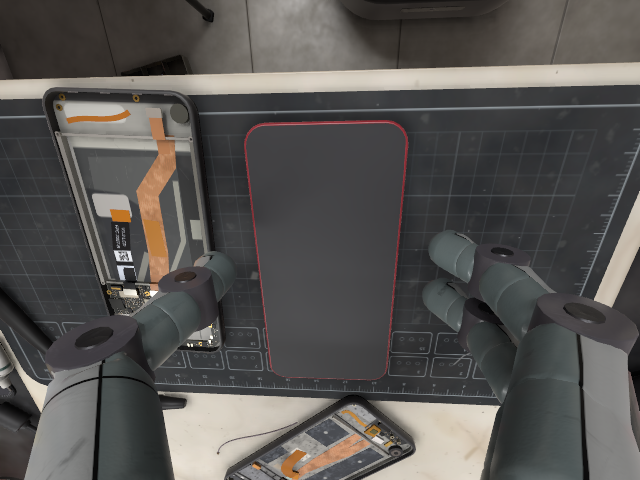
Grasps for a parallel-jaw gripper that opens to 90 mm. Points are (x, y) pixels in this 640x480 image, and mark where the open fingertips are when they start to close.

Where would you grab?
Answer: [[249, 269], [407, 271]]

